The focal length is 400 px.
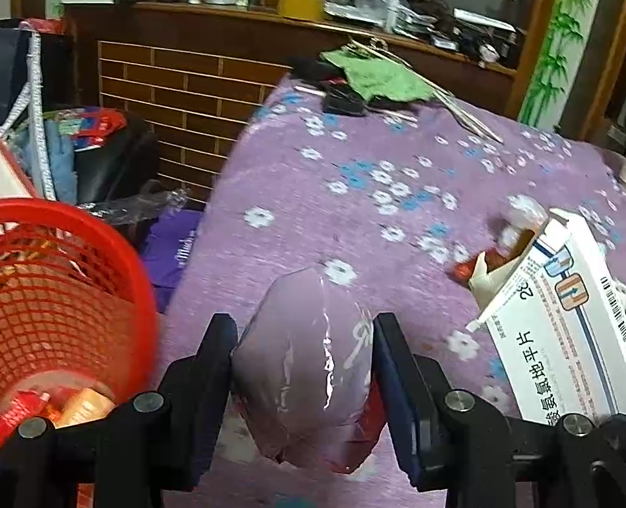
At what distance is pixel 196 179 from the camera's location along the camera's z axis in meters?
1.069

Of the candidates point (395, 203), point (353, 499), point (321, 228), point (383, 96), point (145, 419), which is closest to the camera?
point (145, 419)

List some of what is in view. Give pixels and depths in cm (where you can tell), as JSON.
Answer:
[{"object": "purple flowered tablecloth", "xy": [373, 191], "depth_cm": 40.4}, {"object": "puffed clear plastic packet", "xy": [304, 368]}]

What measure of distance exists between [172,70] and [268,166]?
685 millimetres

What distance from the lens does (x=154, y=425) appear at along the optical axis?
73mm

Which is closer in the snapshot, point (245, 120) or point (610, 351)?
point (610, 351)

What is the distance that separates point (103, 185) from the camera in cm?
78.7

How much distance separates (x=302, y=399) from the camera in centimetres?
9.4

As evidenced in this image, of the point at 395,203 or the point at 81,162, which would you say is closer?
the point at 395,203

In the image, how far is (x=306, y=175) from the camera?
0.393 m

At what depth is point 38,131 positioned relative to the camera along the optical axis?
67.0 cm

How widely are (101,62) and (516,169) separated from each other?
1047 millimetres

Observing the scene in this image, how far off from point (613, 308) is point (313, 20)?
842 mm

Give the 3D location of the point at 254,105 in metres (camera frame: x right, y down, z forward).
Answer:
(-0.138, -0.348, 0.897)

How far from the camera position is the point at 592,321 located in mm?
118

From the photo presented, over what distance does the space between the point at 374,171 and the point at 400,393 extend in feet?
1.229

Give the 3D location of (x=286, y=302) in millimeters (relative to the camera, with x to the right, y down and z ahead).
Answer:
(-7, 13, 105)

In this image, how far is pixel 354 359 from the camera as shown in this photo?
99mm
